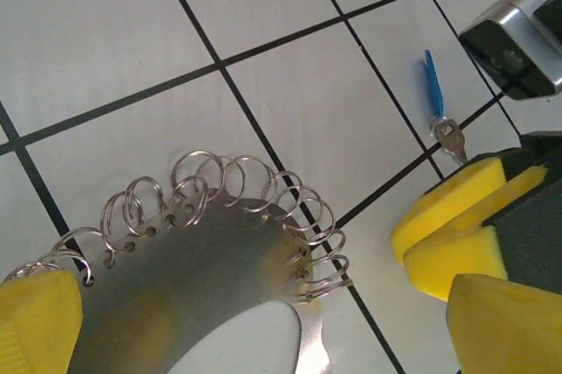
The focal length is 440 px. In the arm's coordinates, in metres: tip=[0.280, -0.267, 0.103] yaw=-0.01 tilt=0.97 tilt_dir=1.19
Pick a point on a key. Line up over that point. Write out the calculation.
Key: at (435, 90)
Going straight down, the gripper lands at: (149, 309)
Gap right in the picture ~ 0.172 m
Gap up in the picture ~ 0.137 m
Picture right, in the arm's axes = (cos(yaw), sin(yaw)) = (cos(-0.01), sin(-0.01)) = (1.000, -0.010)
Picture up, in the arm's axes = (-sin(yaw), cos(yaw)) = (0.010, 1.000)
Move = gap right * picture right + gap up * picture up = 0.172 * (1.000, -0.010) + 0.137 * (0.010, 1.000) = (0.173, 0.135) m
Goal = tip + move = (0.280, -0.267) + (0.173, 0.135) = (0.453, -0.132) m
Distance to move = sqrt(0.173**2 + 0.135**2) = 0.219 m
Lined up before moving (within 0.02 m)? 0.219 >= 0.02, so no
